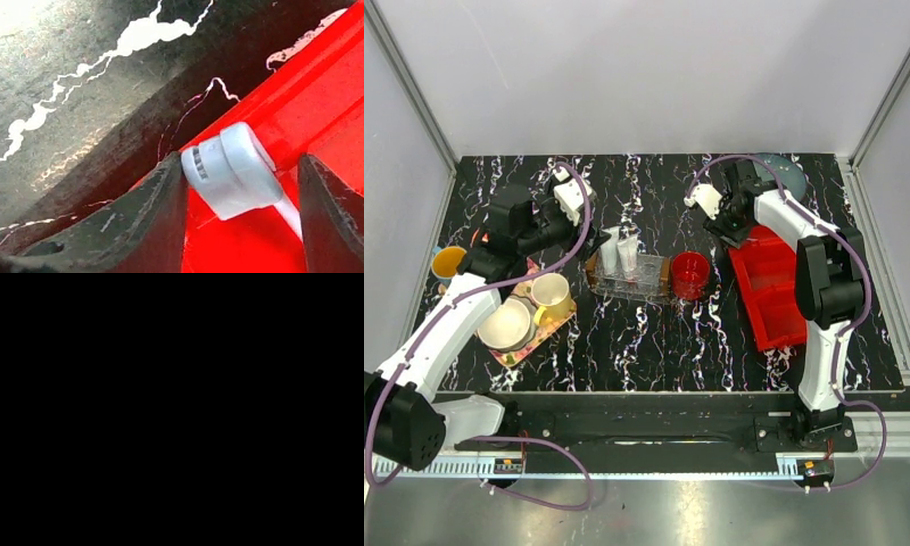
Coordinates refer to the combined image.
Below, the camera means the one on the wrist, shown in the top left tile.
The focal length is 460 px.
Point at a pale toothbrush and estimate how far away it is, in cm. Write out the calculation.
Position in the image: (228, 169)
Endpoints: (212, 209), (275, 176)
Apparent span = sqrt((275 - 212)^2 + (209 - 176)^2) = 71 px
True span: about 2.2 cm
Distance from the camera = focal length * true span / apparent span = 460 * 2.2 / 71 = 14.3 cm
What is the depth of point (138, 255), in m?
0.08
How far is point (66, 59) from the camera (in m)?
0.16
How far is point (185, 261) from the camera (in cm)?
14.7
